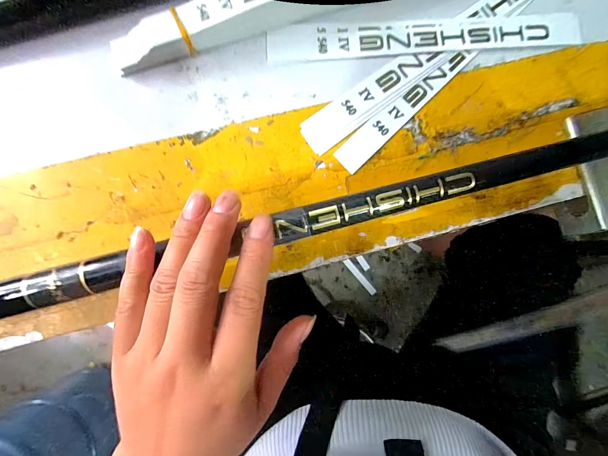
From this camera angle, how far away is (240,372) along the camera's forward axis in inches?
5.74

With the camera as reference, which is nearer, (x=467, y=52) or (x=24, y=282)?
(x=24, y=282)

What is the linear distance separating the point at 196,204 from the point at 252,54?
127 mm

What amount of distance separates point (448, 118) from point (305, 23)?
0.124 m

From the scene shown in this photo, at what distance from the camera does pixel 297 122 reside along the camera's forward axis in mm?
214

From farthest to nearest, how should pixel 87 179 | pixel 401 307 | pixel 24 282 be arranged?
pixel 401 307 > pixel 87 179 > pixel 24 282

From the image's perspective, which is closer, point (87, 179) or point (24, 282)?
point (24, 282)

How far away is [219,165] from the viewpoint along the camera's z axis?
21.1 centimetres

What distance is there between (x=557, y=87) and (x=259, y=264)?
25.2 centimetres

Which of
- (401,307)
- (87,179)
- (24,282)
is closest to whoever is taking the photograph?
(24,282)

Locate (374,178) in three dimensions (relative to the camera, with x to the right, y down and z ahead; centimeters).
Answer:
(5.0, -3.5, 21.4)

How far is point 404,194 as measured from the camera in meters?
0.178

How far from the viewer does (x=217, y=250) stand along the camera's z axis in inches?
5.91

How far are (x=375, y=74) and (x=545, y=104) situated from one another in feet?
0.416

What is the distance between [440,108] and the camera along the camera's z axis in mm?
218

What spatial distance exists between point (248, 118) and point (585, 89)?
24.7cm

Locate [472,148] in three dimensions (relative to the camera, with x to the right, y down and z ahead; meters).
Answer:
(0.121, -0.057, 0.216)

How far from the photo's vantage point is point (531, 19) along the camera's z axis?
22.3cm

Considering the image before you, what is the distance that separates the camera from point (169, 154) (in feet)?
0.689

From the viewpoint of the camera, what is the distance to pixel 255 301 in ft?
0.491

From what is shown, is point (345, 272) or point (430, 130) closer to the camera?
point (430, 130)

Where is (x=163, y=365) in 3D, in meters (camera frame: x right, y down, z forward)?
(-0.067, 0.065, 0.143)

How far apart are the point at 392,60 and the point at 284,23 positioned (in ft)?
0.270
